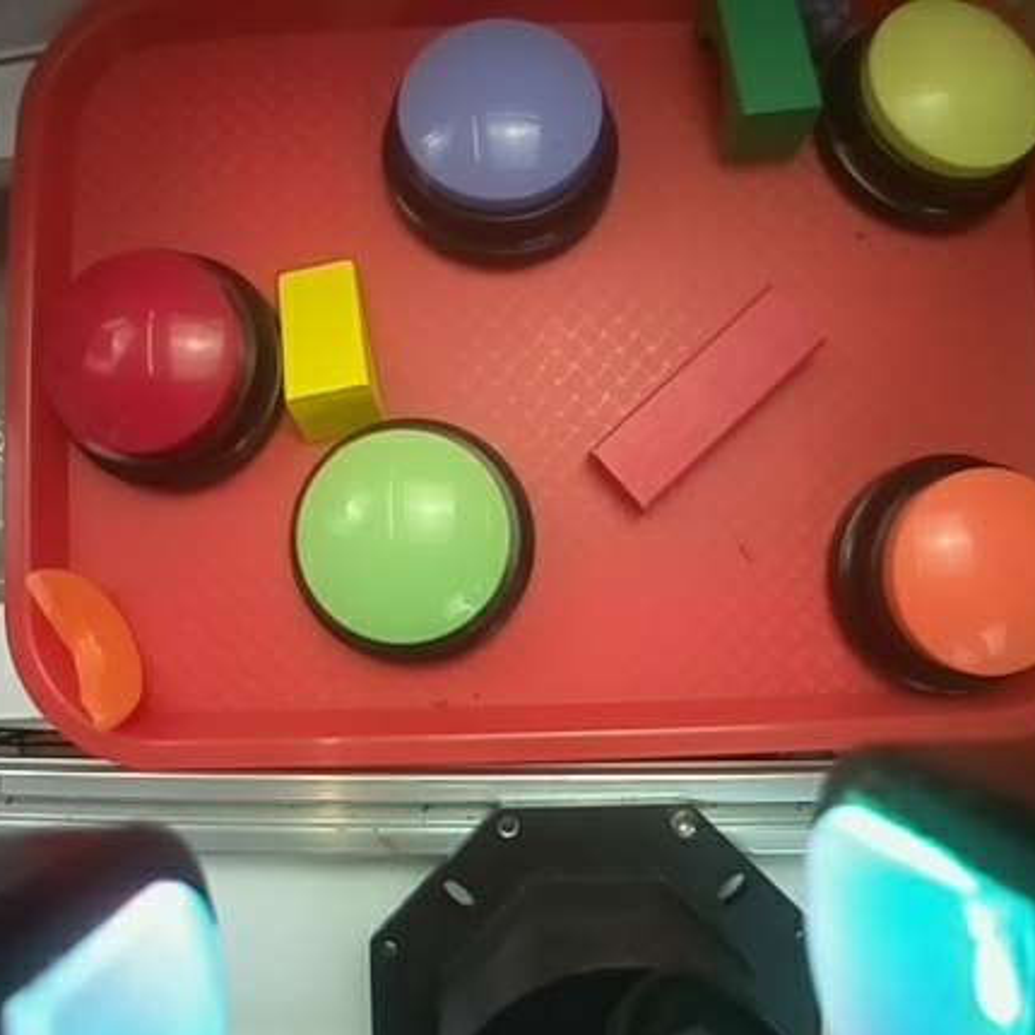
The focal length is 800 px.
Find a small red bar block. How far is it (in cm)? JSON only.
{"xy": [706, 398], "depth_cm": 28.6}
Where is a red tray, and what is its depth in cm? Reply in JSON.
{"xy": [227, 145], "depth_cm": 30.0}
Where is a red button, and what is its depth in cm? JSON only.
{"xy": [148, 357], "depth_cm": 26.2}
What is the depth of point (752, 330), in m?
0.29
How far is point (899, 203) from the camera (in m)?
0.29
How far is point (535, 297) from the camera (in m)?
0.30
